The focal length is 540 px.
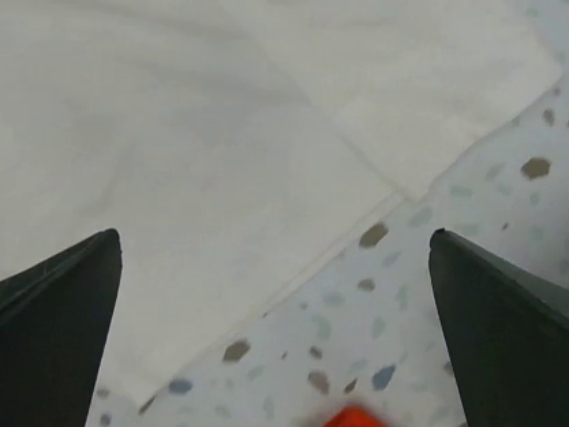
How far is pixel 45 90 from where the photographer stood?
0.309 metres

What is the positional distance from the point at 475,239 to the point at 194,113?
19.8 centimetres

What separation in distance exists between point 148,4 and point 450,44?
0.591 feet

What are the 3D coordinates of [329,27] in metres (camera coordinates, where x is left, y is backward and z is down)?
(-0.026, -0.310, -0.109)

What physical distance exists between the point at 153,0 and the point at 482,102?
0.678ft

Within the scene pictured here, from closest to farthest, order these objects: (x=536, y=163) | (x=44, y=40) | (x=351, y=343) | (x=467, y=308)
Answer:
(x=467, y=308) → (x=44, y=40) → (x=536, y=163) → (x=351, y=343)

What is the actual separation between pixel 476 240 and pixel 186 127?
201 mm

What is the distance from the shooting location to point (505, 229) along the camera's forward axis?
35.3 centimetres

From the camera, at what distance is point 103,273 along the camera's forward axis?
0.440 ft

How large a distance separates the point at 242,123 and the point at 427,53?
119mm

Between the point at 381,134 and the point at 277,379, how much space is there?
180mm

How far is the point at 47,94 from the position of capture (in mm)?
310

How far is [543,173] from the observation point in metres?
0.344

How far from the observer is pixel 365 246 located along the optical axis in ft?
1.148

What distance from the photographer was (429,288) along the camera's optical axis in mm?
361

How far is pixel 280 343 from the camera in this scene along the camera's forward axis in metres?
0.366

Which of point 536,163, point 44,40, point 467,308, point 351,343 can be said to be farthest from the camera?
point 351,343

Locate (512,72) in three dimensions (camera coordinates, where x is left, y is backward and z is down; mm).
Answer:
(-140, -324, -86)

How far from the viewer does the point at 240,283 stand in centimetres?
35.1

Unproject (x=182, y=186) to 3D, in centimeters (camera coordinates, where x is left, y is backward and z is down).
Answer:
(6.3, -33.1, -1.7)

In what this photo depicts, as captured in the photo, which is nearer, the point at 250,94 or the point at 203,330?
the point at 250,94

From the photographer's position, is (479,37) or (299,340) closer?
(479,37)

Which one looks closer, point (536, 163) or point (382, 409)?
point (536, 163)
